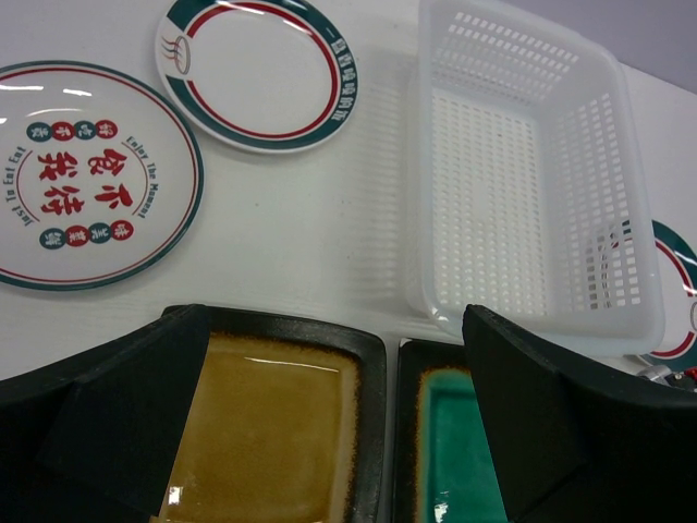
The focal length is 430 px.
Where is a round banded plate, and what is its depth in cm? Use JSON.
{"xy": [259, 71], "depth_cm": 43.3}
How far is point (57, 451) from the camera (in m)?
0.074
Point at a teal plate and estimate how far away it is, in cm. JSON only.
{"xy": [443, 478], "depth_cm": 38.7}
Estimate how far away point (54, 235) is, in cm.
33.5
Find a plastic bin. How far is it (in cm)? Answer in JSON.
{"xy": [530, 226], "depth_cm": 50.3}
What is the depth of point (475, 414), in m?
0.414
